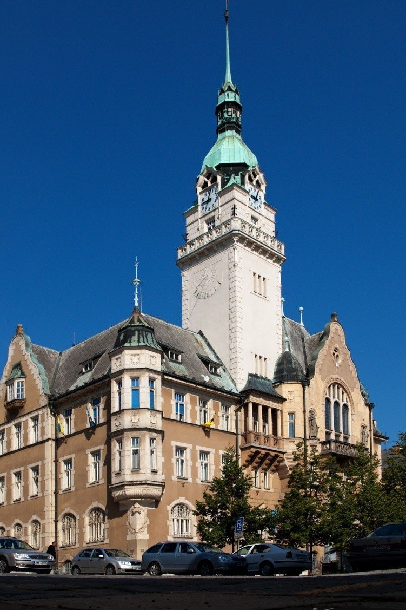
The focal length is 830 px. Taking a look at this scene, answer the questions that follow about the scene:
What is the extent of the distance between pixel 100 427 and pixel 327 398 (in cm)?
1680

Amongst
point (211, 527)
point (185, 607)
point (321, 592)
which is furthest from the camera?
point (211, 527)

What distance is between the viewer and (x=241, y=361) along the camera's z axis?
5253 centimetres

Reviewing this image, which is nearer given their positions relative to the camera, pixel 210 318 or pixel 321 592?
pixel 321 592

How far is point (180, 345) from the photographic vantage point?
169 feet

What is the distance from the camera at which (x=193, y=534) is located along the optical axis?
45490 mm

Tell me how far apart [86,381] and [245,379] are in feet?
33.7

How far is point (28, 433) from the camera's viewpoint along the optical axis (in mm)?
52713

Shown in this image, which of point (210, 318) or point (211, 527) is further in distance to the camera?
point (210, 318)

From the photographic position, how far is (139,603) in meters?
10.1

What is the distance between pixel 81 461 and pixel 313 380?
1628 cm

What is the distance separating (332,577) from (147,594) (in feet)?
29.1

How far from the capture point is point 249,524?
1685 inches

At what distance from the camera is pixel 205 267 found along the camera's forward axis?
2222 inches

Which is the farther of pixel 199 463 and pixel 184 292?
pixel 184 292

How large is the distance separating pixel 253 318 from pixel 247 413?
272 inches

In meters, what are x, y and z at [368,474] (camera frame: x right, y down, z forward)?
(9.68, 9.90, 48.46)

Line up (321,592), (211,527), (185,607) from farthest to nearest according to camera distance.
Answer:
(211,527) → (321,592) → (185,607)

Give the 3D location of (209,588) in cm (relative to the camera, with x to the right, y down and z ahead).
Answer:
(13, 550, 1601)

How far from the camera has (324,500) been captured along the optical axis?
49595 millimetres

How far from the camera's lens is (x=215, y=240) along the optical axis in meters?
55.1

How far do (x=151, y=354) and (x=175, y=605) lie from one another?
35252 millimetres

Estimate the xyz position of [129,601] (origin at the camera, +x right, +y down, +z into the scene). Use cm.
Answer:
(-94, 378, 1054)
